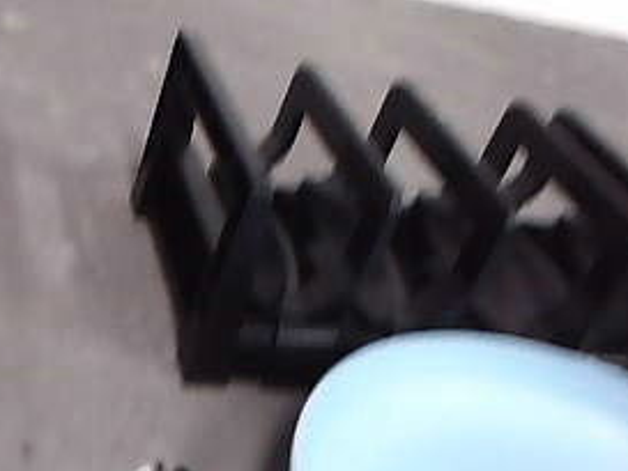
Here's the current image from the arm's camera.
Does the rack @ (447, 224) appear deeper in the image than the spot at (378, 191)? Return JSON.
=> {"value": true}
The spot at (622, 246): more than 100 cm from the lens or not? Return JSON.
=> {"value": false}
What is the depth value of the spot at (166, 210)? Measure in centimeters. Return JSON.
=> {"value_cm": 44.2}
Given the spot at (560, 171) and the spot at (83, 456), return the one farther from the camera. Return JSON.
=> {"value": "spot at (560, 171)"}
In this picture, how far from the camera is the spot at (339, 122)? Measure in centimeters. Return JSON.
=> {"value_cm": 40.6}
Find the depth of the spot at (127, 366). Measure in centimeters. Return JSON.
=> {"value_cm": 36.7}
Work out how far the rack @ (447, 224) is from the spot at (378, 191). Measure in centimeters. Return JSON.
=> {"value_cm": 8.1}
